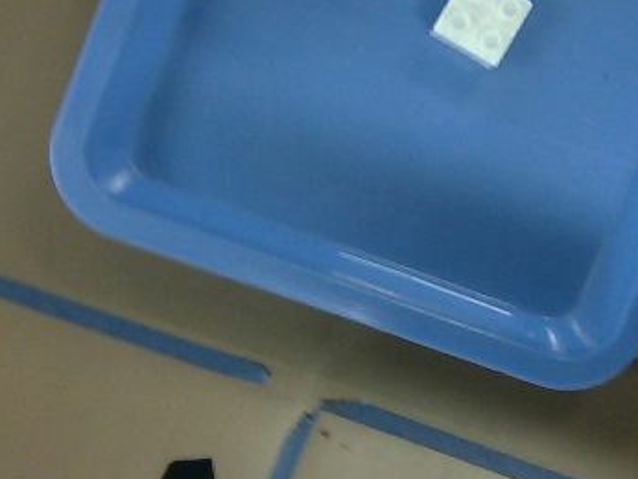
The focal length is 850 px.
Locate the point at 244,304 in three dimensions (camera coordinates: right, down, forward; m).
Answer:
(-0.034, 0.030, 0.412)

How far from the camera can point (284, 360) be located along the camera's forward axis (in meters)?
0.417

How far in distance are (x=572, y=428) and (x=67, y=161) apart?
267 mm

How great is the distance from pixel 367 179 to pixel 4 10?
180 millimetres

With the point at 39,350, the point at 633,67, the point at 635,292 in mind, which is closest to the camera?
the point at 635,292

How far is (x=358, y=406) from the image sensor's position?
1.377ft

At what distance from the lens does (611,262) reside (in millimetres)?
378

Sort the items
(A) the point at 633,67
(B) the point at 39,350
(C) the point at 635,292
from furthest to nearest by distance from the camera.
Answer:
1. (B) the point at 39,350
2. (A) the point at 633,67
3. (C) the point at 635,292

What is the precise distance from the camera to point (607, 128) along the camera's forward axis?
0.393 m

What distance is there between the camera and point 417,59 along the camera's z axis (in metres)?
0.389

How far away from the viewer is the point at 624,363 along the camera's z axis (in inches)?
14.24

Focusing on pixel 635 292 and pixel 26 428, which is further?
pixel 26 428

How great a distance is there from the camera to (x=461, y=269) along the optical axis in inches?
15.82

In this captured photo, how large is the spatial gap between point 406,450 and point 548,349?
9.2 cm

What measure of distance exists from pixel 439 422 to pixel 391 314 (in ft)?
0.286

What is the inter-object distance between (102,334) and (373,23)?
0.192m

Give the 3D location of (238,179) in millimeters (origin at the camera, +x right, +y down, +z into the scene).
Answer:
(-36, -28, 396)

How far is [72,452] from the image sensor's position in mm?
427

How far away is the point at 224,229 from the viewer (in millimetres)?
393

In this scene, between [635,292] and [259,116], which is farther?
[259,116]

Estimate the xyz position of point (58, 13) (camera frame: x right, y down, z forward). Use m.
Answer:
(-0.117, -0.102, 0.392)

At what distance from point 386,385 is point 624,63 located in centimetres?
19.2
